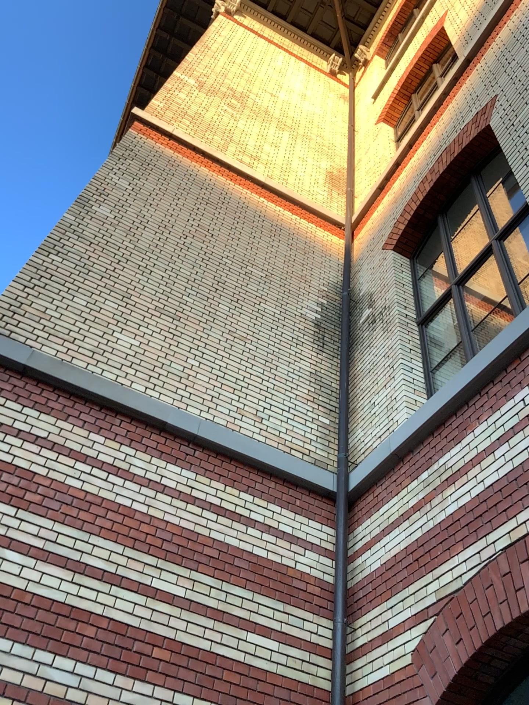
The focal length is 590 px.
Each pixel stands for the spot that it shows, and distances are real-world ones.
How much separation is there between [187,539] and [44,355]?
1883 mm

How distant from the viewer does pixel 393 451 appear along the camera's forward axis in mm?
4785

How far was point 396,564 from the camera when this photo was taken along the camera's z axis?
13.6 feet

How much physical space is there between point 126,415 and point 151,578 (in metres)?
1.32

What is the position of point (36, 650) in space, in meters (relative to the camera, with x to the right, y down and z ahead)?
(-1.33, 1.77, 3.43)

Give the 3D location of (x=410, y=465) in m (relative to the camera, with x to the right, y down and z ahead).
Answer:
(1.14, 0.93, 4.57)

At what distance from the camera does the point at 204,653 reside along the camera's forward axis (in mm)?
3840

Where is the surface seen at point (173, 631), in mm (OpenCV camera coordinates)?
(-587, 1863, 3848)

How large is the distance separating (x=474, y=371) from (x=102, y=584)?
114 inches

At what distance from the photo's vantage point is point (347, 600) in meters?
4.45

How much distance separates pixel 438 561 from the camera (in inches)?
148

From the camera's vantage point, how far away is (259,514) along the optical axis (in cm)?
476

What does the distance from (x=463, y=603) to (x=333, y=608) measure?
1.28 m

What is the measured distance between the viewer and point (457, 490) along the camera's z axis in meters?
3.90

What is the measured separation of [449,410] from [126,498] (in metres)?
2.46

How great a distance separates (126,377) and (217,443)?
3.13ft

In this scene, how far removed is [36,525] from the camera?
12.7ft

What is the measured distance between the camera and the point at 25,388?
15.0 feet
